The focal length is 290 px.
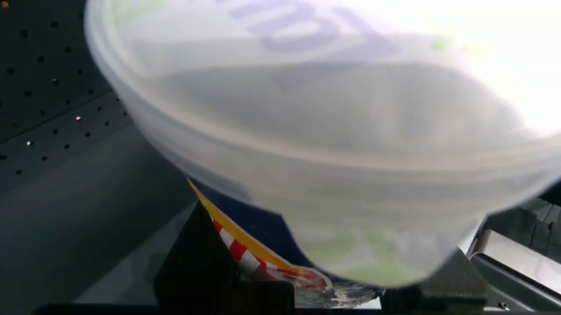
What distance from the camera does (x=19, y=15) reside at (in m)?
0.24

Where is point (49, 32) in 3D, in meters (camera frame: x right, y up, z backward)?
(-0.211, 0.118, -0.258)

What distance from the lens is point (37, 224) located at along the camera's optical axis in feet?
0.92

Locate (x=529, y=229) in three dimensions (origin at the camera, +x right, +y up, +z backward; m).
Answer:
(0.405, -0.111, -0.459)

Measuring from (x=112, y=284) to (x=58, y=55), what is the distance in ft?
0.73

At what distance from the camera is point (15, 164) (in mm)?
285

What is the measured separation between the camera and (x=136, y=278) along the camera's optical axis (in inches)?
9.66

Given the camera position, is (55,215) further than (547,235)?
No

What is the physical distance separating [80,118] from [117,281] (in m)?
0.19

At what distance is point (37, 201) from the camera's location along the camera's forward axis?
0.961 ft

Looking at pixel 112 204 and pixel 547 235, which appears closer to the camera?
pixel 112 204

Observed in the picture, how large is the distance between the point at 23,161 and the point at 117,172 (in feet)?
0.28

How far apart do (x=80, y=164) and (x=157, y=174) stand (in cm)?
8.6

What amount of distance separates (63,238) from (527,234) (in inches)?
25.04

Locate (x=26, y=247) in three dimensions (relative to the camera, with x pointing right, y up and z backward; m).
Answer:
(-0.240, -0.082, -0.269)

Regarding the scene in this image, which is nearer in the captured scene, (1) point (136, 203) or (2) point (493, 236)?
(1) point (136, 203)

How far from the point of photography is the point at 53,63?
10.72 inches

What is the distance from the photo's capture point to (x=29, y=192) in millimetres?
296

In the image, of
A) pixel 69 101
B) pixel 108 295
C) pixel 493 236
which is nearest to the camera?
pixel 108 295

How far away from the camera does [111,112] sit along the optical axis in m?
0.34

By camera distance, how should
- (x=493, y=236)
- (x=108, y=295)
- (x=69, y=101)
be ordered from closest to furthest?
1. (x=108, y=295)
2. (x=69, y=101)
3. (x=493, y=236)

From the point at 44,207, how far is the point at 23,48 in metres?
0.15

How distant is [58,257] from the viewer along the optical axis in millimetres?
269
